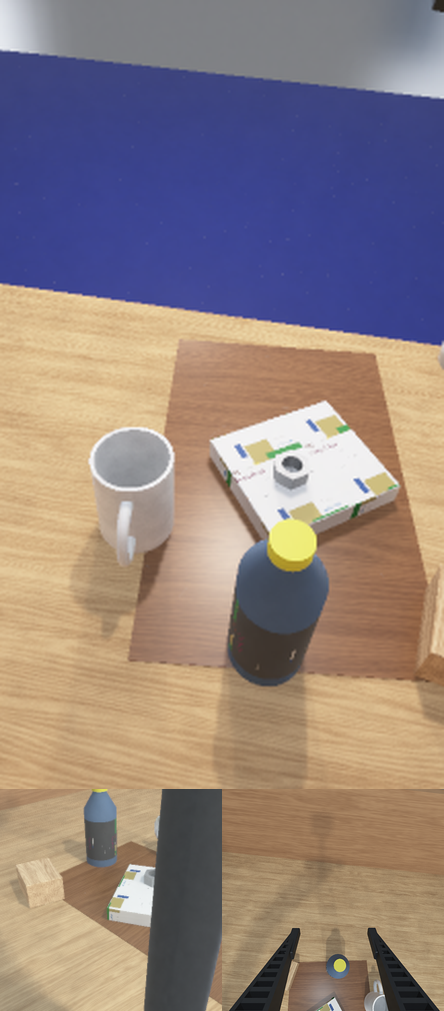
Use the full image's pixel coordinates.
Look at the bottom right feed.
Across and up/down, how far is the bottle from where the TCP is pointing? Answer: 1.1 cm right and 24.0 cm down
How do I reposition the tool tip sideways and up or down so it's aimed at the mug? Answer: 11.3 cm right and 36.3 cm down
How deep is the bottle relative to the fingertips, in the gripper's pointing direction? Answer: 15.6 cm
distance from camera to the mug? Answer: 46.0 cm
